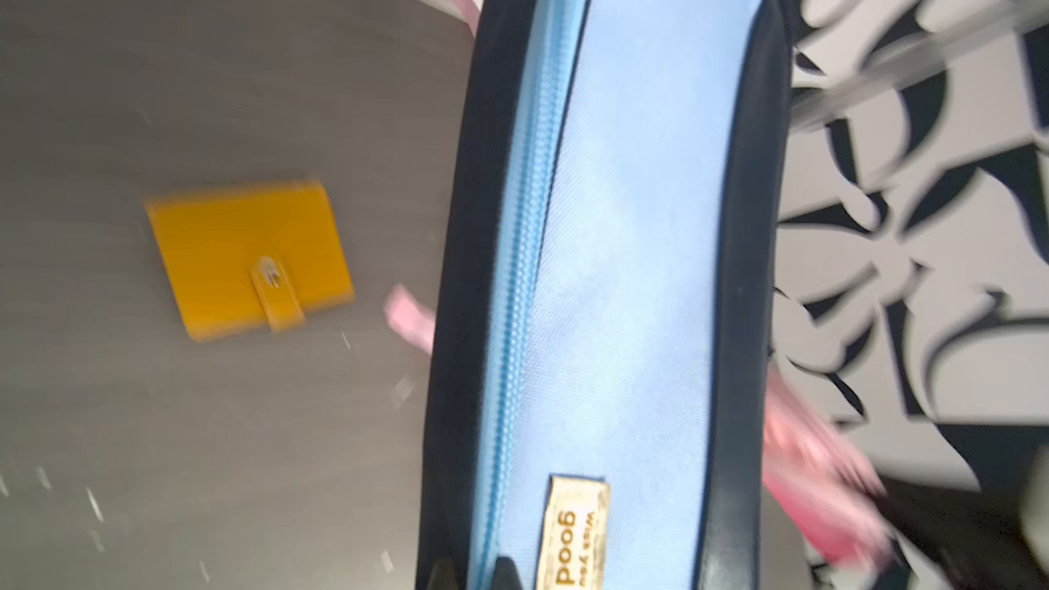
Operator: Cropping away the half of the image without the yellow wallet, which half would be kept, right or left?
Robot: left
Operator: To approach the yellow wallet, should a gripper at the image's centre head left or right in the picture?
Robot: left
